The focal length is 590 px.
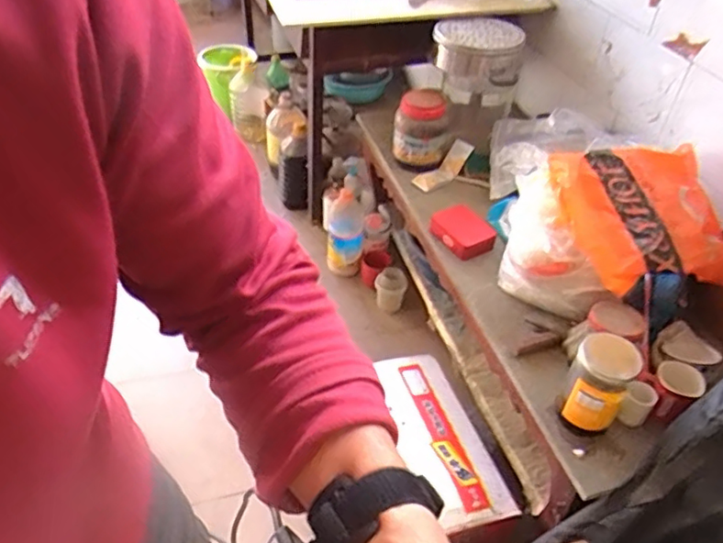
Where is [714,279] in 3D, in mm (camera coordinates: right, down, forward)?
(664, 15, 1104)

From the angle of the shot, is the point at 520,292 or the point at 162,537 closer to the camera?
the point at 162,537

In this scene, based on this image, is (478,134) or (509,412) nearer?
(509,412)

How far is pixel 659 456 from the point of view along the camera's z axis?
902 millimetres

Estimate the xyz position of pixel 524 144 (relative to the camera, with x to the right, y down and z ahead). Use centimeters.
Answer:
(39.7, -30.9, 142.8)

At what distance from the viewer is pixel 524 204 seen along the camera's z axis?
1234mm

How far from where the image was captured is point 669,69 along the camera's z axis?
1.281 m

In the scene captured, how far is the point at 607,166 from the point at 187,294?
0.965 m

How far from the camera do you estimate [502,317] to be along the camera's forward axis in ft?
3.997

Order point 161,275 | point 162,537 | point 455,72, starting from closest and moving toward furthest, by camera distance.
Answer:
point 161,275, point 162,537, point 455,72

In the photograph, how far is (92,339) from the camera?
26.8cm

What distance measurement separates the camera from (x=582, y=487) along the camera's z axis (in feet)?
3.112

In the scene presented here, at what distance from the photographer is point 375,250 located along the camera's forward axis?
6.110 feet

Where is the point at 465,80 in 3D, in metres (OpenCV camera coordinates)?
(0.270, -0.496, 1.520)

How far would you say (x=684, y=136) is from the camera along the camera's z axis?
4.068 feet

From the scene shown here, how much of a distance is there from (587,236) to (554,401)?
0.306 meters

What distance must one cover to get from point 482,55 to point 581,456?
981 millimetres

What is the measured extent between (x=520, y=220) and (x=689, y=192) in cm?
31.4

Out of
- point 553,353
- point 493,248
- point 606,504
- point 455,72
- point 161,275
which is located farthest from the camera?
point 455,72

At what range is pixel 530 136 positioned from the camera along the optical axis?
1.436 meters

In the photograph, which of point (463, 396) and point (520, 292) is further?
point (463, 396)

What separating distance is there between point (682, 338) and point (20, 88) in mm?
1123

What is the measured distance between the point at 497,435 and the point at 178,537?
0.912 meters
